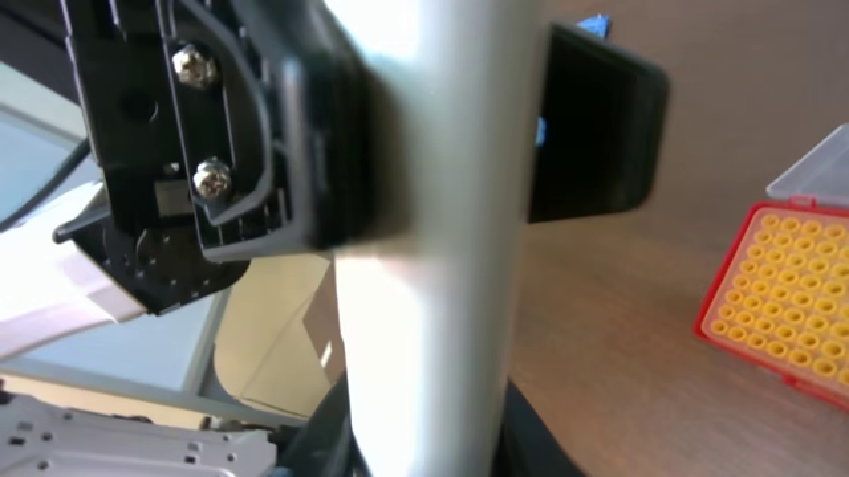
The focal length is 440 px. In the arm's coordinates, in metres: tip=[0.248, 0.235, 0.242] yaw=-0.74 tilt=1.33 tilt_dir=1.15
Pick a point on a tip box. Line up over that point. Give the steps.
Tip box: pixel (783, 292)
Going straight down, the gripper lands: below the picture
Offset right in the picture ≈ 0.039 m
Offset up in the picture ≈ 0.085 m
Picture right, in the arm's axes = (cos(yaw), sin(yaw)) = (cos(-0.74), sin(-0.74)) = (0.738, -0.674)
Picture up, in the arm's axes = (-sin(yaw), cos(yaw)) = (0.674, 0.738)
Move = offset right * picture right + offset up * picture up = 0.039 * (0.738, -0.674) + 0.085 * (0.674, 0.738) = (0.086, 0.036) m
Goal = tip + move = (0.248, 0.235) + (0.086, 0.036) = (0.334, 0.271) m
Distance to move = sqrt(0.086^2 + 0.036^2) = 0.093 m
Lined up to begin with (within 0.02 m)? 0.093 >= 0.02, so no
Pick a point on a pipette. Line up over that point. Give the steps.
Pipette: pixel (425, 239)
Going straight down, the gripper lands: below the picture
Offset right in the picture ≈ 0.046 m
Offset up in the picture ≈ -0.006 m, ignoring height (the point only appears above the landing spot because of the viewpoint)
Picture right, in the arm's axes = (cos(yaw), sin(yaw)) = (cos(-0.74), sin(-0.74)) = (0.738, -0.674)
Picture up, in the arm's axes = (-sin(yaw), cos(yaw)) = (0.674, 0.738)
Move = offset right * picture right + offset up * picture up = 0.046 * (0.738, -0.674) + (-0.006) * (0.674, 0.738) = (0.030, -0.035) m
Goal = tip + move = (0.248, 0.235) + (0.030, -0.035) = (0.278, 0.200) m
Distance to move = sqrt(0.030^2 + (-0.035)^2) = 0.046 m
Lined up to begin with (within 0.02 m)? 0.046 >= 0.02, so no
